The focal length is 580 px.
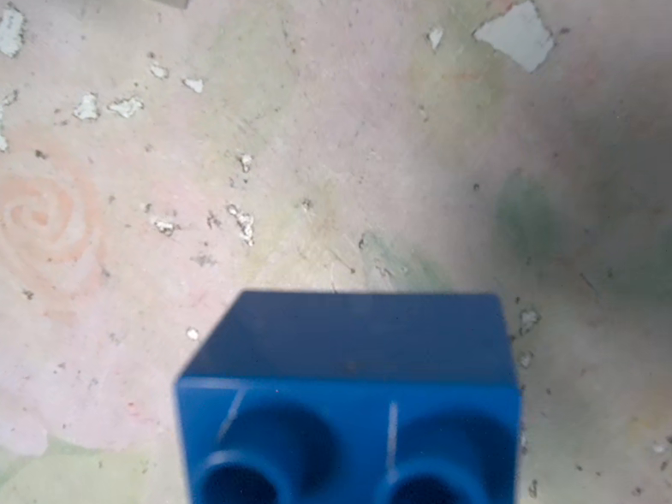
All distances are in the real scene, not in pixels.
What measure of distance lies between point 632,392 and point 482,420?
104 millimetres

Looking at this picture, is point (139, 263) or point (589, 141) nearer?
point (589, 141)

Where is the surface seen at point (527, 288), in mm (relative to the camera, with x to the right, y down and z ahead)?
(47, 8, 141)

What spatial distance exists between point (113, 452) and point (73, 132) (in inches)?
3.44

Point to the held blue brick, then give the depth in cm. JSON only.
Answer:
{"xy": [349, 477], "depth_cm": 6.0}

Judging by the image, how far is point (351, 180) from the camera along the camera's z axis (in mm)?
144

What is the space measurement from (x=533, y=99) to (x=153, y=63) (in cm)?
9.6

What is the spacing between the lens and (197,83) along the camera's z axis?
0.147 meters

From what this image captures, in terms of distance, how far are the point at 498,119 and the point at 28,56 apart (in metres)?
0.124

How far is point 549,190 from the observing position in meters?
0.134

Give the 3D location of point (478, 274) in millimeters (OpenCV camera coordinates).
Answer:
(36, 5, 143)

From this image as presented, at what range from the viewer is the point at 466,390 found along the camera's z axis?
0.057m

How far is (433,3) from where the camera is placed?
13.0cm

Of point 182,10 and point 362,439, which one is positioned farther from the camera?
point 182,10

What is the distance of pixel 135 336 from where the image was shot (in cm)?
16.7

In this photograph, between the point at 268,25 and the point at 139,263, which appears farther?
the point at 139,263

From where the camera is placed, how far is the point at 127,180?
0.157 meters

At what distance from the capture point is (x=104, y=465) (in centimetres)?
18.0
